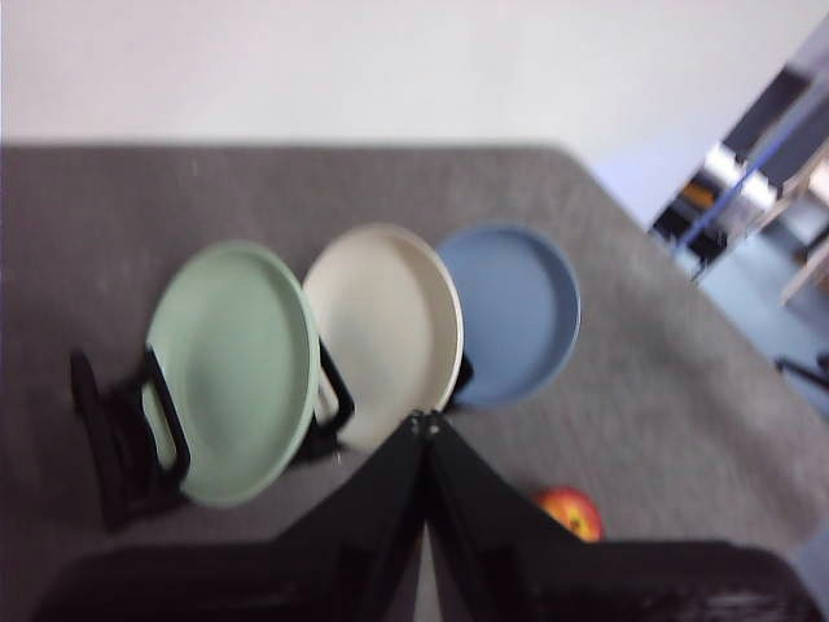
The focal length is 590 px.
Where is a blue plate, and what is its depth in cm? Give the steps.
Position in the image: (512, 311)
Opposite edges: (503, 225), (522, 397)
Span in the image = sqrt((522 - 503)^2 + (397 - 225)^2) = 173 px
True span: about 18.1 cm
Distance from the camera = focal length * true span / span in the image = 590 * 18.1 / 173 = 61.7 cm
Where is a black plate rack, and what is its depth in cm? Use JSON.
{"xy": [117, 436], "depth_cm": 47.6}
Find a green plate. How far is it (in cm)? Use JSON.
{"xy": [233, 368], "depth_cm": 46.5}
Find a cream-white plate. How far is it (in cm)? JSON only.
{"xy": [386, 332], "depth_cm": 53.8}
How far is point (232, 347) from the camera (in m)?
0.47
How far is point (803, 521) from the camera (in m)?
0.74
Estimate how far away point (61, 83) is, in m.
0.62
